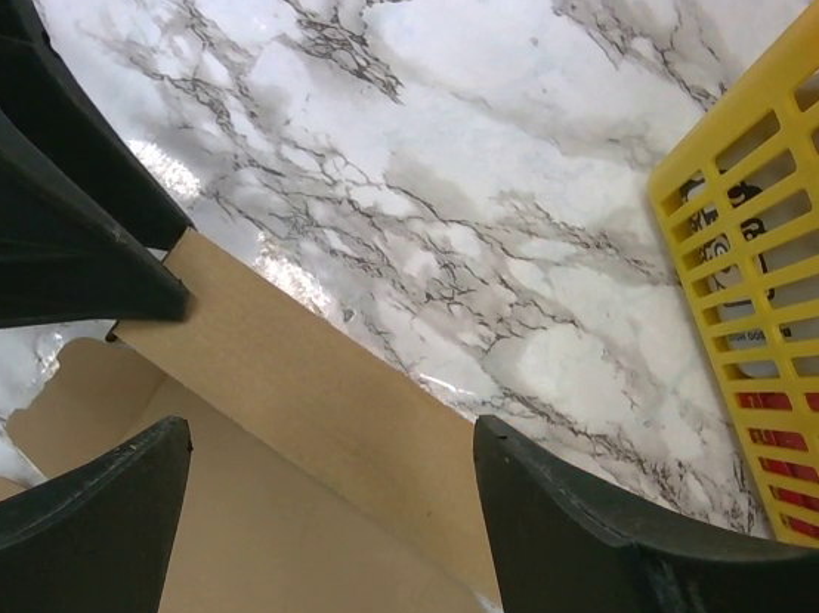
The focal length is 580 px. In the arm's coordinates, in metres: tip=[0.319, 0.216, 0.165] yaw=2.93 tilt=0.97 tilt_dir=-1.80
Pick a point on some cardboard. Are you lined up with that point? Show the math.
Cardboard: pixel (327, 544)
Spot straight below the gripper: (332, 424)
Gap right in the image ~ -0.004 m
Gap up in the image ~ -0.062 m
Image right, in the arm's axes = (cos(yaw), sin(yaw)) = (cos(2.93), sin(2.93)) = (-0.978, 0.210)
Image up, in the arm's axes = (-sin(yaw), cos(yaw)) = (-0.210, -0.978)
Move = gap right * image right + gap up * image up = -0.004 * (-0.978, 0.210) + (-0.062) * (-0.210, -0.978) = (0.017, 0.060) m
Target = tip + move = (0.319, 0.216) + (0.017, 0.060) = (0.336, 0.276) m
Length of the move = sqrt(0.017**2 + 0.060**2) = 0.062 m
Lined up (within 0.02 m)? 0.062 >= 0.02, so no
